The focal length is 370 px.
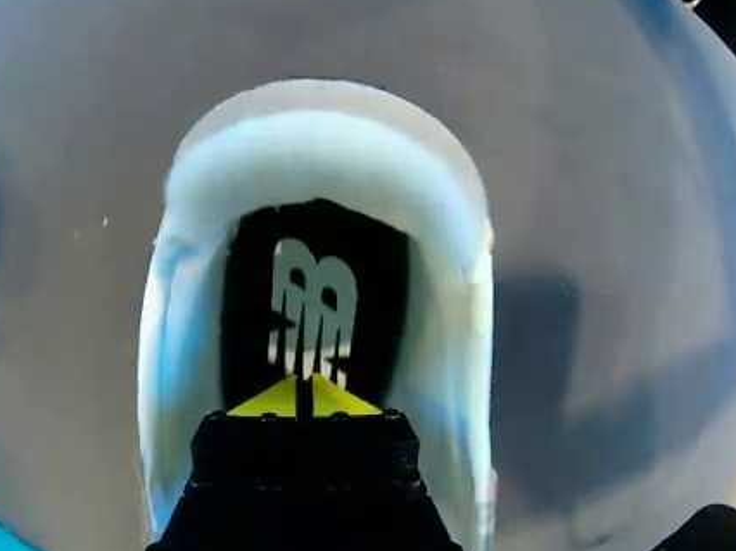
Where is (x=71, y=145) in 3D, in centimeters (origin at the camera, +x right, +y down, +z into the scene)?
(-15.2, -6.5, 13.4)

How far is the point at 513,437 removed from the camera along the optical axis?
0.600ft

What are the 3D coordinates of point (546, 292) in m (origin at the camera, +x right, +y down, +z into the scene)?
(0.094, 0.011, 0.175)

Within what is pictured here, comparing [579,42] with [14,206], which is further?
[579,42]

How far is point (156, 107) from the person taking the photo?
140 mm

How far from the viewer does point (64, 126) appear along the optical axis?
0.434 ft

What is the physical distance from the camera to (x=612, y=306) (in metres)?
0.18

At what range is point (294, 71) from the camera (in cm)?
14.7

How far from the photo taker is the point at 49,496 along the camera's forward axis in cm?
15.3

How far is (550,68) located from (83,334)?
0.960 feet

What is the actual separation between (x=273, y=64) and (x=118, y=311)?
143 mm

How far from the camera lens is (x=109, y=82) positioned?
0.438 ft

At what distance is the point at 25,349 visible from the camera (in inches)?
5.59

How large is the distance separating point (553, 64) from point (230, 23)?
0.18 metres

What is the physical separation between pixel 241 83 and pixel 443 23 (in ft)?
0.35

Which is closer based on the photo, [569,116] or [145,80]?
[145,80]

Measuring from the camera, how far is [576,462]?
0.19 m

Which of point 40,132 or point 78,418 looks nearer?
point 40,132

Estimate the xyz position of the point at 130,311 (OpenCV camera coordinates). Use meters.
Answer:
(-0.113, 0.020, 0.149)

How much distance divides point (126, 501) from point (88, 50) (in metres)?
0.28

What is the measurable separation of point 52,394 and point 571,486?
1.113 ft
